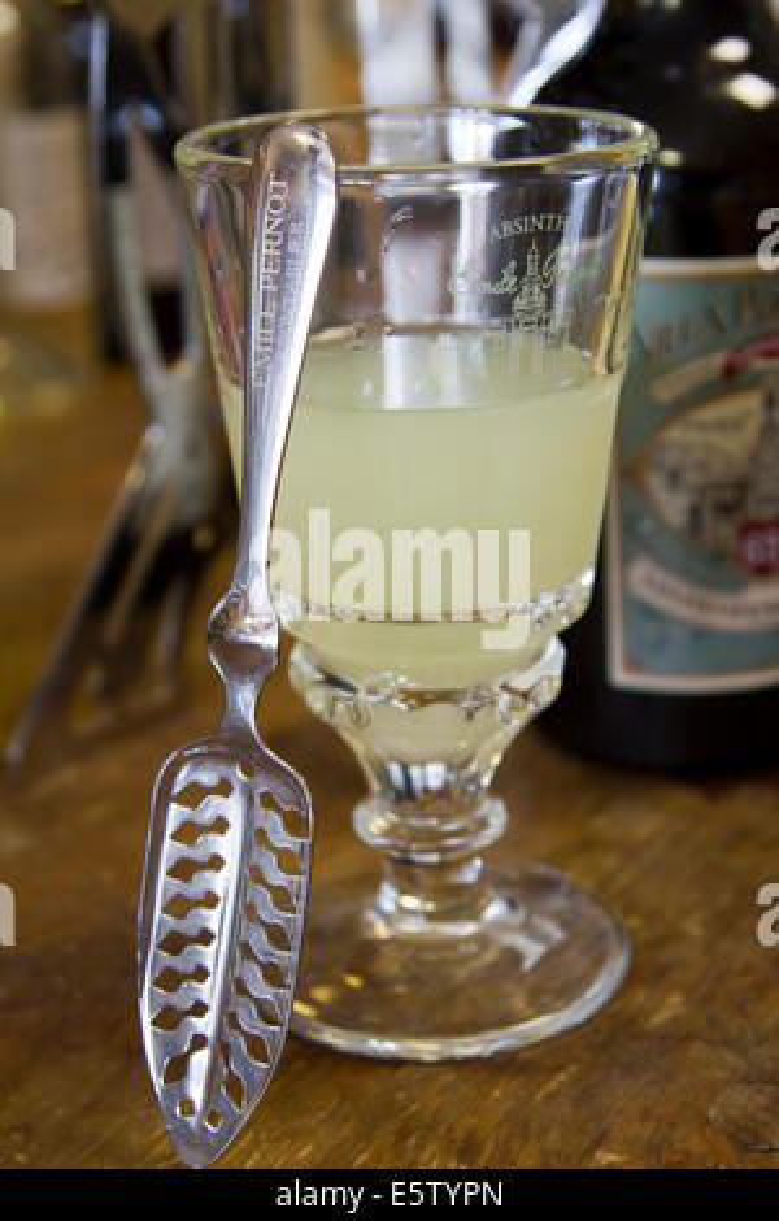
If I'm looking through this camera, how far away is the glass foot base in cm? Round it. Approx. 51 cm
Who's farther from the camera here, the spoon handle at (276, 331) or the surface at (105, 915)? The surface at (105, 915)
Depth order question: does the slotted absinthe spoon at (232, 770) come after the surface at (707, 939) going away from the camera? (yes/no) No
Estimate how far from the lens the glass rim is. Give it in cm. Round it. Approx. 45 cm
